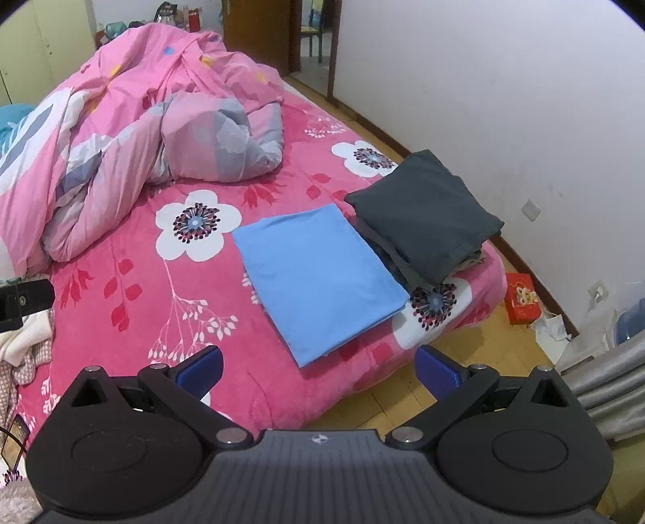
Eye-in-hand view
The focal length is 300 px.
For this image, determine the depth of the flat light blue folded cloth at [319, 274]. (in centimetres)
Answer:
55.0
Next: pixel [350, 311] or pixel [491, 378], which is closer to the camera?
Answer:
pixel [491, 378]
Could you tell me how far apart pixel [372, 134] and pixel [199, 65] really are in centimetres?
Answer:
135.1
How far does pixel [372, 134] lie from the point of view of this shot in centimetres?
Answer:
186.6
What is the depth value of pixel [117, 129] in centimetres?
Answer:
65.1
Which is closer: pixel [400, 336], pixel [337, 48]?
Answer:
pixel [400, 336]
